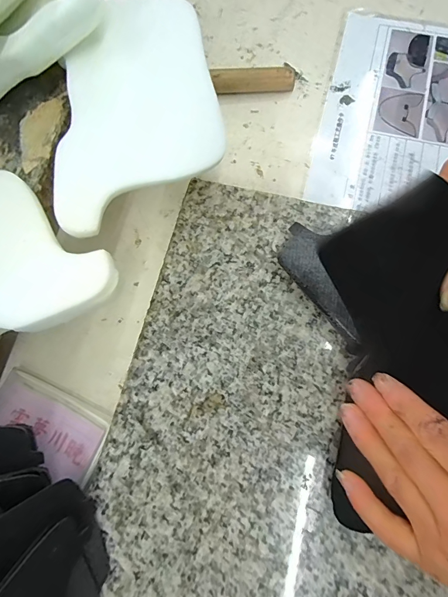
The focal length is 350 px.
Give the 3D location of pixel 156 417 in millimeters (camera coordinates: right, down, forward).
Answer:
(-47, 83, 260)

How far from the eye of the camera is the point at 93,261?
21.9 cm

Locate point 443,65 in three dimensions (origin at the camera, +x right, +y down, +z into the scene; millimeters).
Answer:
(212, -226, 316)

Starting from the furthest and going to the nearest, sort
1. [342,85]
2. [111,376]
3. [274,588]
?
[342,85]
[111,376]
[274,588]

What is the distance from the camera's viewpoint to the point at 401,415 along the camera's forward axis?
0.671ft

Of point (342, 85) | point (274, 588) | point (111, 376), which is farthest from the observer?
point (342, 85)

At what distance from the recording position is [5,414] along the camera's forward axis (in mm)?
270

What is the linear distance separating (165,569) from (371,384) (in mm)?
175

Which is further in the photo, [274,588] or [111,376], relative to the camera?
[111,376]

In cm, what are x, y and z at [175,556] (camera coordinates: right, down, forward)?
(-3.0, 16.4, 24.1)

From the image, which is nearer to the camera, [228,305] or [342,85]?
[228,305]

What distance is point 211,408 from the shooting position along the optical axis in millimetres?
257

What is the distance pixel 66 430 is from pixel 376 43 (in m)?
0.443

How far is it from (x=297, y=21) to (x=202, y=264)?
11.30 inches

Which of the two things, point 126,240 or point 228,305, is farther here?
point 126,240

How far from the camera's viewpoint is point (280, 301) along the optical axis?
26.8 cm

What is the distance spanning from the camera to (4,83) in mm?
279

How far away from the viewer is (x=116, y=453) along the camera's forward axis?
257mm

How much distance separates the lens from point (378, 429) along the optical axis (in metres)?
0.210

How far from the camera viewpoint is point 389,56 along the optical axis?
0.324 metres

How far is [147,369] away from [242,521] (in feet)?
0.386

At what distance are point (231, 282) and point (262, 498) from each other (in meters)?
0.148

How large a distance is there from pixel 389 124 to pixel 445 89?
66 mm
